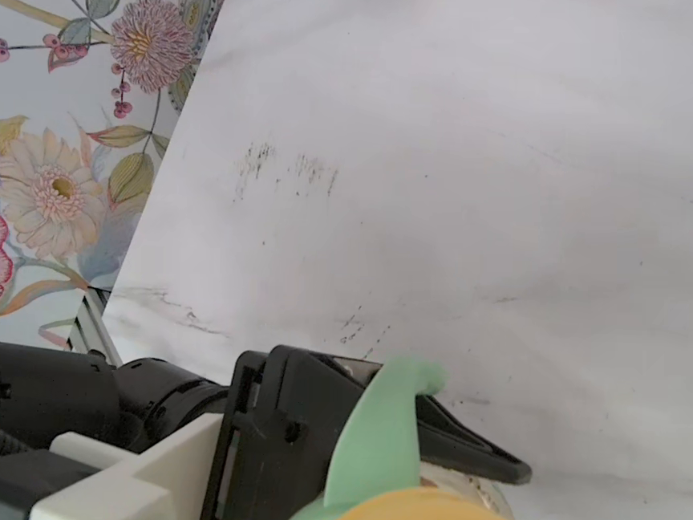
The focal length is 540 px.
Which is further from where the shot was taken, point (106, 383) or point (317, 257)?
point (317, 257)

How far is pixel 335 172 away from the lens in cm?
40.6

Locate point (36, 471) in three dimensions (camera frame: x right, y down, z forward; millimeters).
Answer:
(-78, 50, 134)

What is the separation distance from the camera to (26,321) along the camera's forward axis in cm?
67.1

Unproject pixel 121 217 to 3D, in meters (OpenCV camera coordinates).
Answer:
(-0.275, -0.044, 0.684)

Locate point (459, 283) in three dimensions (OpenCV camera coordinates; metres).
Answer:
(0.065, 0.014, 0.307)

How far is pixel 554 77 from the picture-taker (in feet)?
0.97

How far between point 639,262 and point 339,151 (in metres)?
0.23

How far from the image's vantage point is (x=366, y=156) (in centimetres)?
38.6

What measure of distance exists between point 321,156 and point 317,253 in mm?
72

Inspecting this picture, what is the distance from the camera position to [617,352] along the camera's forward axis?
23.8 cm

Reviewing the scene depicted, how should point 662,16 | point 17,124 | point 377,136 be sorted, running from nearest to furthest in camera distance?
point 662,16 → point 377,136 → point 17,124

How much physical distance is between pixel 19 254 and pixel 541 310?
1.968 feet

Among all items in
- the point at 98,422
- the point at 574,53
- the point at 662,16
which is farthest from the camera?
the point at 574,53

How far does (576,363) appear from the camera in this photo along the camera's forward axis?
9.85 inches

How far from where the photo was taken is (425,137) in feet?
1.15

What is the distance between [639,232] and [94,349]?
0.61m

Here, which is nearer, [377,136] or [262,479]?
[262,479]

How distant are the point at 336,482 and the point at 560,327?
0.572ft

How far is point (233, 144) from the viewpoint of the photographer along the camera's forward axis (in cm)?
51.7

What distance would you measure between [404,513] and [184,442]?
3.99 inches

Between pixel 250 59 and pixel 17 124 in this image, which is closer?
pixel 250 59

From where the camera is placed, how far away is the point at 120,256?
2.308 feet
